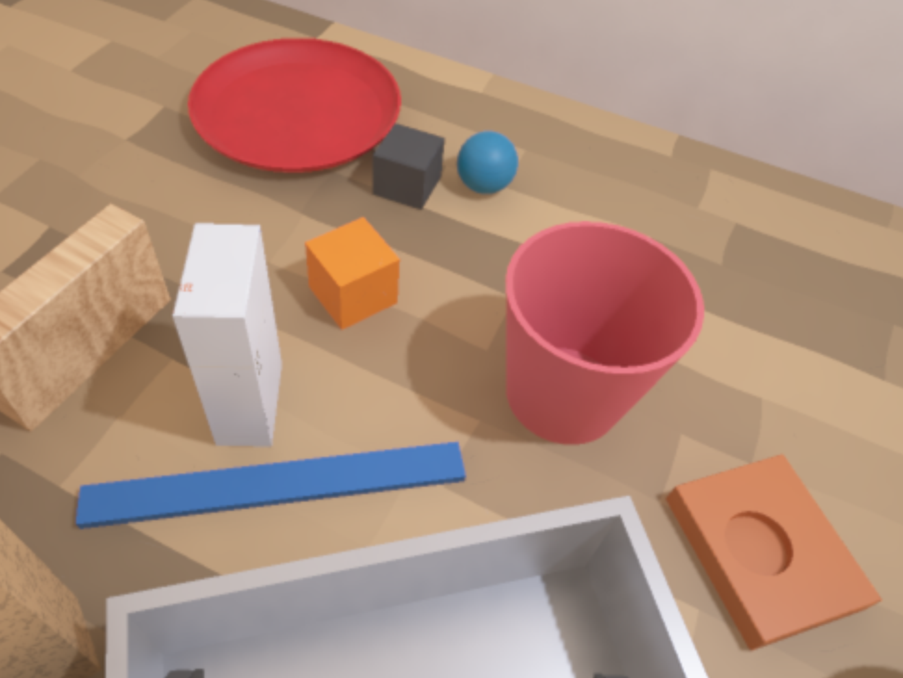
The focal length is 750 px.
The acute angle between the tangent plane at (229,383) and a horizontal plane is 90 degrees.
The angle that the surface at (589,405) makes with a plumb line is 9 degrees.
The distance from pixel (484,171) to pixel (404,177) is 5.0 centimeters.
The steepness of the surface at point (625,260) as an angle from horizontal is 81 degrees.
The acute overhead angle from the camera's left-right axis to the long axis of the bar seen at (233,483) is 11 degrees.
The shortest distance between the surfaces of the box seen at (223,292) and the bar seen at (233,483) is 1.2 centimeters.
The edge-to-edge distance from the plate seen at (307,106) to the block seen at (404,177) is 1.0 centimeters.
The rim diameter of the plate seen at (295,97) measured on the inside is 14.3 centimeters.
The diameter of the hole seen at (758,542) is 3.1 centimeters.
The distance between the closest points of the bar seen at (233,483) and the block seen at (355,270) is 8.1 centimeters.
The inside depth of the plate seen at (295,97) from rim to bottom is 1.2 centimeters.
